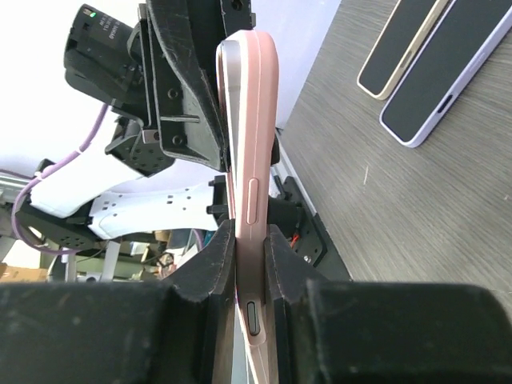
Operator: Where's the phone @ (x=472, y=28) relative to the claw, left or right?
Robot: right
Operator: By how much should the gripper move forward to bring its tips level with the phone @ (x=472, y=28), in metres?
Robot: 0.212 m
